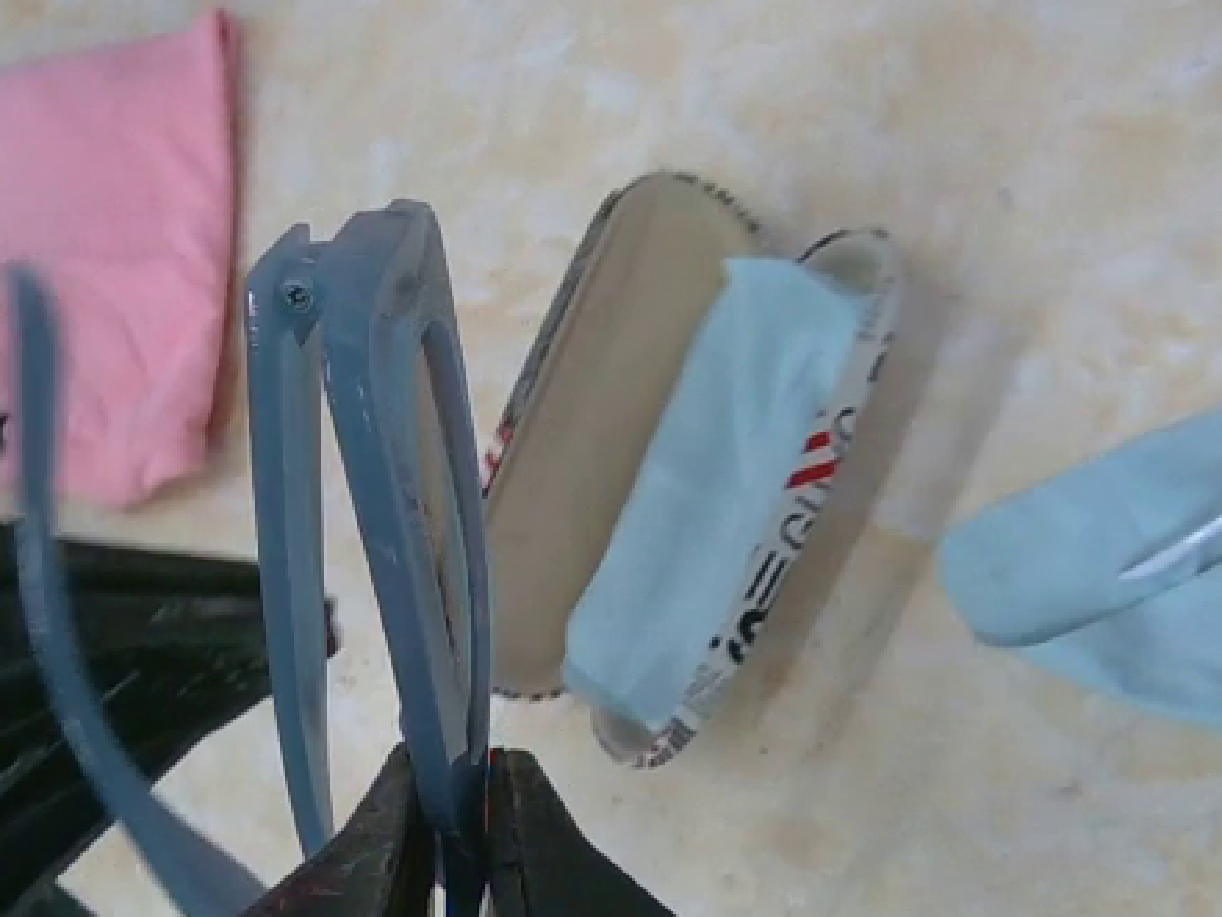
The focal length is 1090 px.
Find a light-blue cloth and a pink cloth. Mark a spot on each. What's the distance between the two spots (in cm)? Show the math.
Light-blue cloth: pixel (768, 353), depth ≈ 30.5 cm
Pink cloth: pixel (87, 164), depth ≈ 43.9 cm
Gap in the image plane ≈ 26.8 cm
Depth gap = 43.9 − 30.5 = 13.4 cm
Total distance = √(gap in the image plane² + depth gap²) = √(26.8² + 13.4²) = 30.0 cm
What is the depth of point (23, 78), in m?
0.452
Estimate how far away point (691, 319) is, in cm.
33.5
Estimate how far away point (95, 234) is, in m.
0.436
